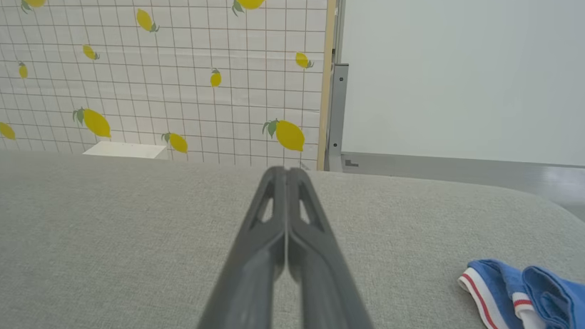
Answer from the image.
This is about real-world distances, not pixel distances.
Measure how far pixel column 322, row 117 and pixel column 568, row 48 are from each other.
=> 70.5 cm.
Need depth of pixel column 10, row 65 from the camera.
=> 98.0 cm.
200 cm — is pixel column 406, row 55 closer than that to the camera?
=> Yes.
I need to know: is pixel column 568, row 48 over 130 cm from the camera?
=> No.
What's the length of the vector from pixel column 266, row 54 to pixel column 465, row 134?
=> 67.5 cm.
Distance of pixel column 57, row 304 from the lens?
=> 26.7 cm.
